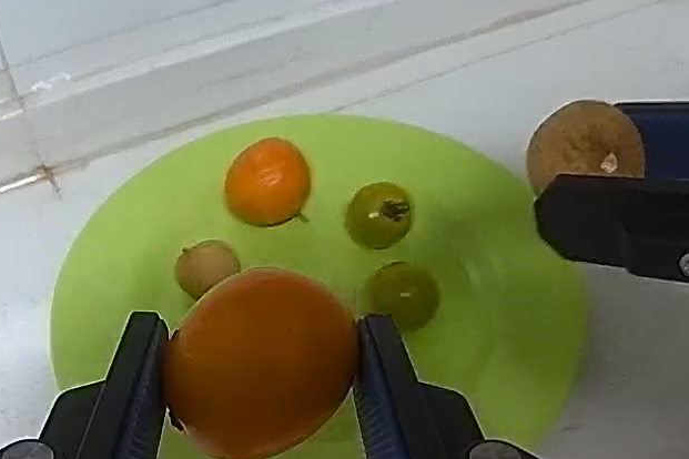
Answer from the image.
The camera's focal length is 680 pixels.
required jaw opening for the orange at (264, 354)	3.3 cm.
range to the orange at (264, 354)	10.2 cm.
range the orange at (264, 354) to the green plate at (504, 334)	18.1 cm.
the green plate at (504, 334) distance from lens	25.0 cm.
